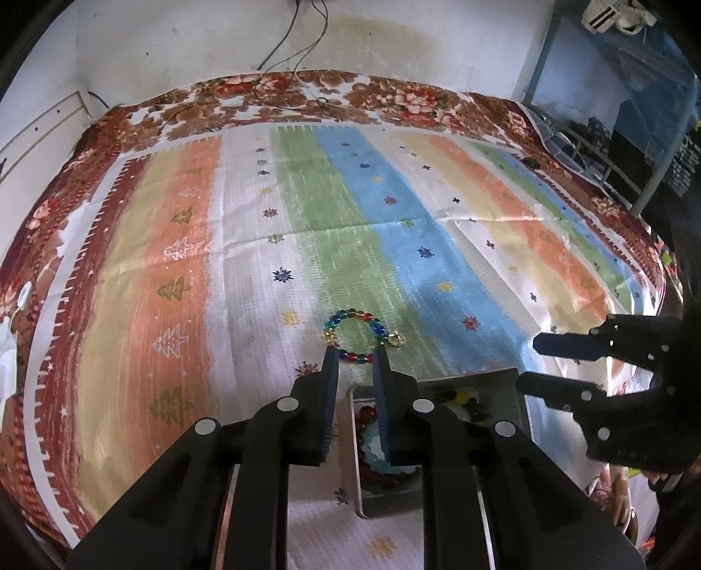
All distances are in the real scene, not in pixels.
The distance separating the spot at 417,331 and the spot at 395,149 is roughly 46.6 centimetres.
From where the picture was taken, the spot at 428,279 is about 33.1 centimetres away.
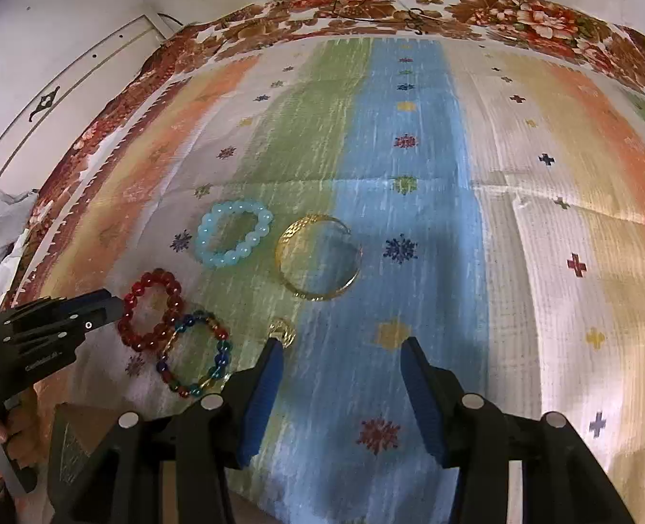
The distance separating the spot at 407,350 and the spot at 433,193 is roughly 14.3 centimetres.
From where the picture was taken, the spot at 173,135 is about 37.1 centimetres away.
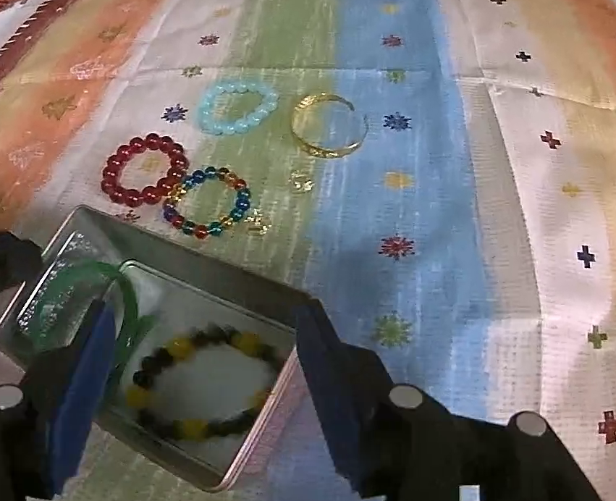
The distance separating the spot at 565,200 and the spot at 215,284 is roughly 25.5 centimetres.
From where the picture was taken, the spot at 85,287 is about 23.6 centimetres away.
